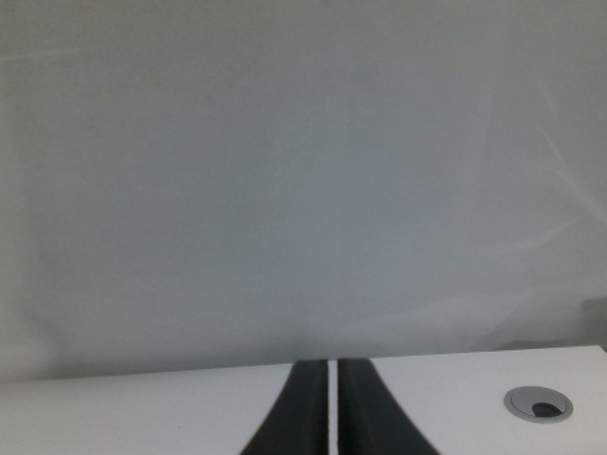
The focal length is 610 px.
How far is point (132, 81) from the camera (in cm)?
55.2
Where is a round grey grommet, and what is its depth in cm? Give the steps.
Pixel: (539, 404)
Opposite edges: (505, 404), (571, 404)
Apparent size = 571 - 505 = 66 px
Real size ~ 5.8 cm
Distance from the camera = focal length * real size / apparent size = 610 * 5.8 / 66 = 53.6 cm
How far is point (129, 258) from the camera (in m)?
0.610
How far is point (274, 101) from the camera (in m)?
0.567
